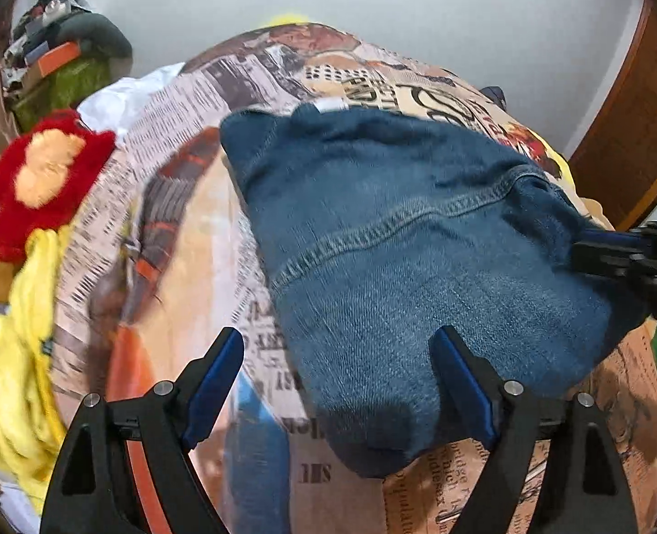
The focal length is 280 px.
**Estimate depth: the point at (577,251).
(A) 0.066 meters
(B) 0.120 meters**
(B) 0.120 meters

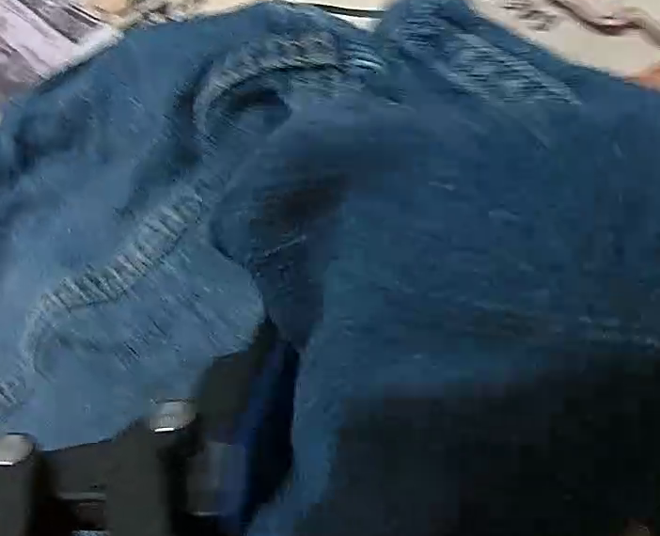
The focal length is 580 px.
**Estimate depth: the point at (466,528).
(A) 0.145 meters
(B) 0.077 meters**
(B) 0.077 meters

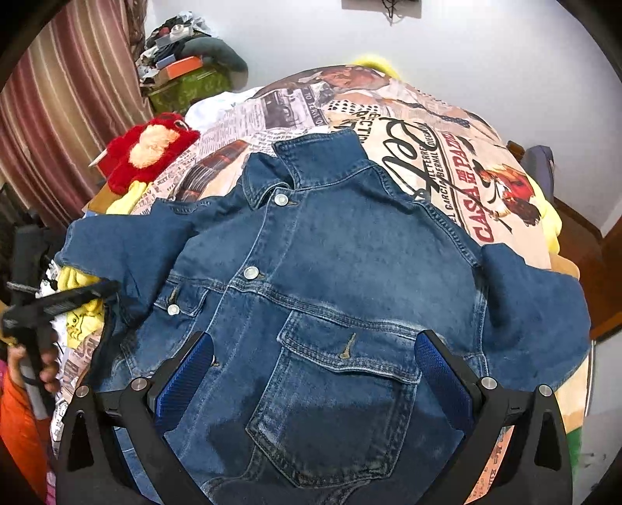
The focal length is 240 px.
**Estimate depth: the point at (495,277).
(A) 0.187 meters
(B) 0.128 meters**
(A) 0.187 meters

